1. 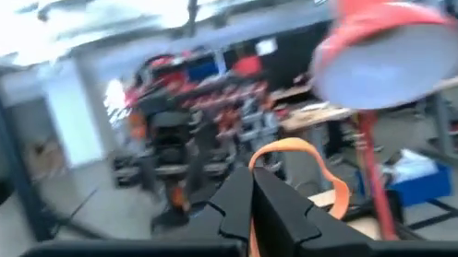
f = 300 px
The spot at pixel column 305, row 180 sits 9.7 ft from the camera.
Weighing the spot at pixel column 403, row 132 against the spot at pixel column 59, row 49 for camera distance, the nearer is the spot at pixel column 403, row 132.
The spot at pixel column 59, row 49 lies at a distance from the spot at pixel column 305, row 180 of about 13.2 ft.
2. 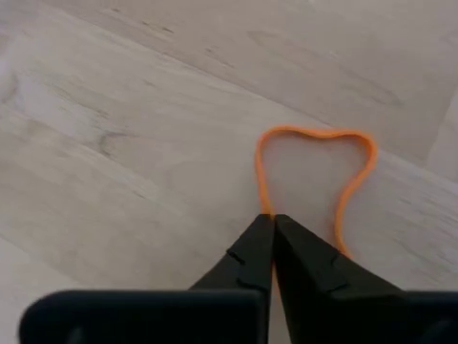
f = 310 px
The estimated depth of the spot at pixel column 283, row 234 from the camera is 0.3 ft.
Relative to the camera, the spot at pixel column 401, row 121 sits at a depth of 0.3 ft.
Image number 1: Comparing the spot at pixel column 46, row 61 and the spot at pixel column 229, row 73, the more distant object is the spot at pixel column 46, row 61.
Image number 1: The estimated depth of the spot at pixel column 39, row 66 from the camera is 14.9 ft.
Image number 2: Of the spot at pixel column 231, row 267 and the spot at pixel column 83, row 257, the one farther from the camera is the spot at pixel column 83, row 257.
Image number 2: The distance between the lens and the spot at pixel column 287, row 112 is 0.4 ft.
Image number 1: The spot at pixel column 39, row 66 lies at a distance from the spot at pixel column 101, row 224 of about 9.7 ft.
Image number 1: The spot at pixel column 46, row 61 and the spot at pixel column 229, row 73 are 12.0 ft apart.
